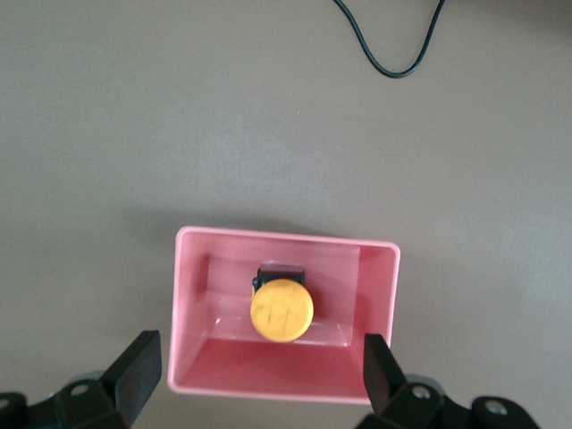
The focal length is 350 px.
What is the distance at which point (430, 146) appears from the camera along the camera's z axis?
29.1 cm

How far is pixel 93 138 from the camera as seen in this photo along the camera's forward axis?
0.281m

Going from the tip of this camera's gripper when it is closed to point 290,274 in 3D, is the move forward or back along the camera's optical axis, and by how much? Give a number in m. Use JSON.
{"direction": "forward", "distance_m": 0.090}

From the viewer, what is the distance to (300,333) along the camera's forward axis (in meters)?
0.214

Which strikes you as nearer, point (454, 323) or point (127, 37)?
point (127, 37)

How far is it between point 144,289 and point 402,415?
24.7 centimetres

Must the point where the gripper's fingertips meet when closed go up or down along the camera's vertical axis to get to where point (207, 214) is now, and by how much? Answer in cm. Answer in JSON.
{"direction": "up", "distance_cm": 6.1}

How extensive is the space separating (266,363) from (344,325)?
74 millimetres

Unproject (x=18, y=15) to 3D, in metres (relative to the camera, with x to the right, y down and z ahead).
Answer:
(-0.215, -0.159, 0.274)

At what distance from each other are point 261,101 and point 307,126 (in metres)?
0.043

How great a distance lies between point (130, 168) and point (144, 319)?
127 mm

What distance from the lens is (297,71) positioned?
284 millimetres

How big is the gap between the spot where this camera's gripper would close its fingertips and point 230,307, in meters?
0.134

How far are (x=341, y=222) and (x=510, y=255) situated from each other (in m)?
0.152

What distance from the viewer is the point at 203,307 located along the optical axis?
0.279m

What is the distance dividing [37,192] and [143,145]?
0.095m

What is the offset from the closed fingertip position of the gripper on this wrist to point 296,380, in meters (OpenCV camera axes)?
(0.016, 0.058, 0.083)

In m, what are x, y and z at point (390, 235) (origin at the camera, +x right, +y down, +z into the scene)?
(0.086, 0.017, 0.294)

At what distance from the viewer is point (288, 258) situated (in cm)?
29.0

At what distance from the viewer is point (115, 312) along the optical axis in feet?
0.949

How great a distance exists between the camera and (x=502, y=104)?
0.291 metres

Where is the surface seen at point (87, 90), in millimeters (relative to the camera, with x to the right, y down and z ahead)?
(-164, -102, 279)

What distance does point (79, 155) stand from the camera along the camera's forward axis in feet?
0.922
